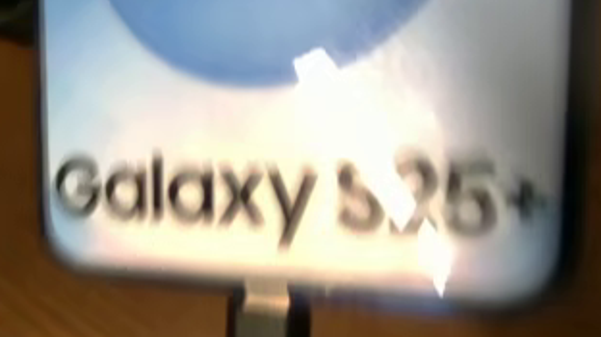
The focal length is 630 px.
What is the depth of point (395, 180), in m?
0.078
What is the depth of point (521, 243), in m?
0.073
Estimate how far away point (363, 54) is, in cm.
7.8
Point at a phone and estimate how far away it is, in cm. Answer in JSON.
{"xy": [316, 31], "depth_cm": 8.0}
